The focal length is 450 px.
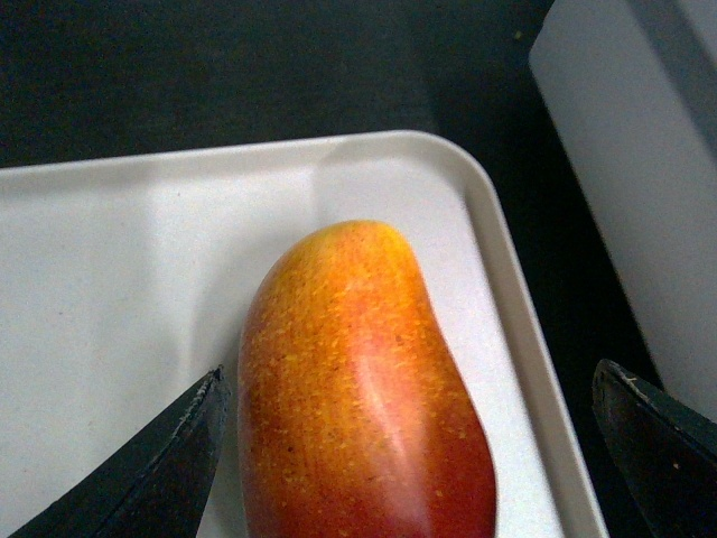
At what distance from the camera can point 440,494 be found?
0.092 metres

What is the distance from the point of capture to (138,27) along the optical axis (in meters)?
0.215

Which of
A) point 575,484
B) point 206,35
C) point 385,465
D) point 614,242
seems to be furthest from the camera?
point 206,35

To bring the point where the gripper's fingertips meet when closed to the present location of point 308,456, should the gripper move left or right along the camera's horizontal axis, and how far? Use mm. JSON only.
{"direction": "left", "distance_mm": 22}

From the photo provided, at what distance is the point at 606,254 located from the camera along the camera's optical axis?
0.605 feet

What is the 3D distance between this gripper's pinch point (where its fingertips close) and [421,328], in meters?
0.018

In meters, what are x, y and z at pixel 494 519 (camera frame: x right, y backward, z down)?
(0.028, -0.102, 0.055)

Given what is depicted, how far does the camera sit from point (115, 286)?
16.4 cm

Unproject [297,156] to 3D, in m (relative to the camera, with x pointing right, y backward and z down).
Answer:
(-0.029, -0.183, -0.050)

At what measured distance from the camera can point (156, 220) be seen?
17.4 centimetres

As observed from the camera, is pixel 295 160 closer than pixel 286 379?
No

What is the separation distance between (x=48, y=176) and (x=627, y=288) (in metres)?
0.219

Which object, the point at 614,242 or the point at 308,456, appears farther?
the point at 614,242

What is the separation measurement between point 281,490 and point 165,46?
0.682 ft

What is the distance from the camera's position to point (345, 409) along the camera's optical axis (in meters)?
0.099

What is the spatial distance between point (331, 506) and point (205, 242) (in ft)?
0.382

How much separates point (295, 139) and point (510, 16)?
0.136 metres

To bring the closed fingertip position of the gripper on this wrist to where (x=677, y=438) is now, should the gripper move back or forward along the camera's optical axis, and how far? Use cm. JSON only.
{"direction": "back", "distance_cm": 2.4}

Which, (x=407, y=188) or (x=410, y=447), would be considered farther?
(x=407, y=188)

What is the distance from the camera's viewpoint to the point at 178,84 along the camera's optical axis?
203 millimetres

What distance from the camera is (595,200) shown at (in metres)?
0.175

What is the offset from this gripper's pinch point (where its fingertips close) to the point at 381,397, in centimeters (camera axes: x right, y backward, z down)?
(-0.6, 0.0, 0.4)

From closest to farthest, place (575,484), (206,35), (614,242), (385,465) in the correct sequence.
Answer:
(385,465) < (575,484) < (614,242) < (206,35)

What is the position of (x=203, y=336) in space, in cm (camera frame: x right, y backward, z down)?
(-5.9, -16.0, 2.1)

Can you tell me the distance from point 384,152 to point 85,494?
0.157 m

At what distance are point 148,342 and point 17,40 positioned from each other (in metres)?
0.161

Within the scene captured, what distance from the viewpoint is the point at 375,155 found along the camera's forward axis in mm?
189
